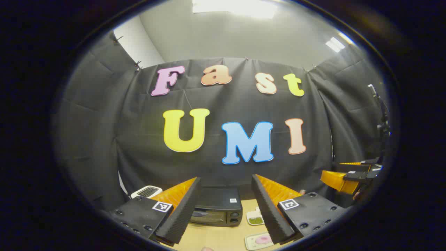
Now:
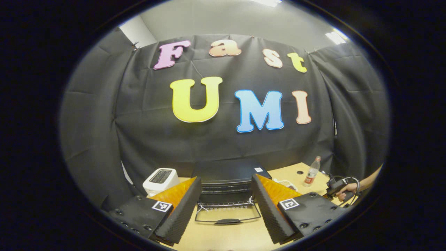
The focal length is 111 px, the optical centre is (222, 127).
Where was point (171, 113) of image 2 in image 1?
[163, 141]
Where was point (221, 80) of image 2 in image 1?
[208, 112]
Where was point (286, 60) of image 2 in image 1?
[282, 83]
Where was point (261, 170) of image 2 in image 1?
[235, 201]
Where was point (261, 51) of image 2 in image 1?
[253, 76]
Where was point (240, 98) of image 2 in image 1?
[227, 131]
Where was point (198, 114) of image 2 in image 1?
[186, 145]
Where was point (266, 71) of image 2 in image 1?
[257, 100]
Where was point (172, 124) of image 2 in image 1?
[164, 150]
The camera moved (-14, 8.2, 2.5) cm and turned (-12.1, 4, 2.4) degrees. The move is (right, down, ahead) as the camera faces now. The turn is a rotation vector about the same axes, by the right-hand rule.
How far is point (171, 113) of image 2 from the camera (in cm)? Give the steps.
In image 1: (163, 141)
Lens distortion: too large to triangulate
Depth ≈ 66.4 cm
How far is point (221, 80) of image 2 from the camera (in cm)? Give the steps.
In image 1: (208, 112)
Lens distortion: too large to triangulate
Depth ≈ 68.3 cm
